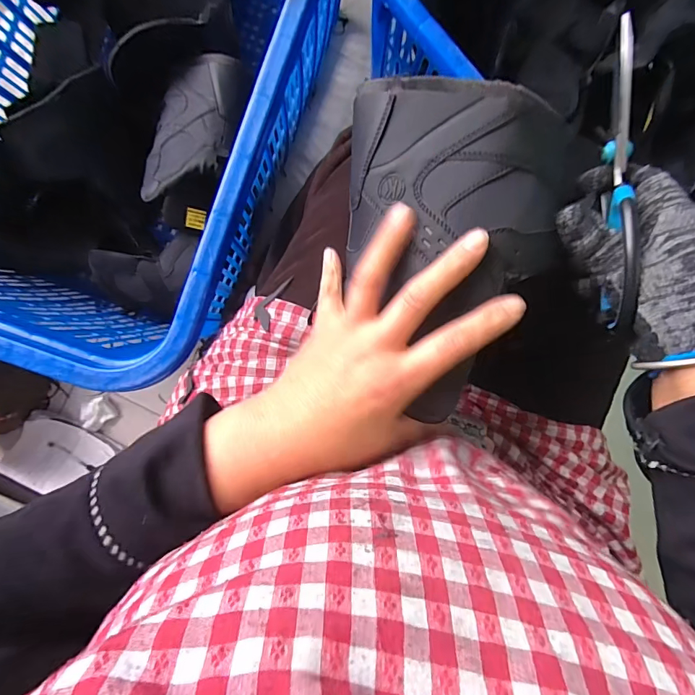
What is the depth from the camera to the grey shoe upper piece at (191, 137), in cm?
58.4
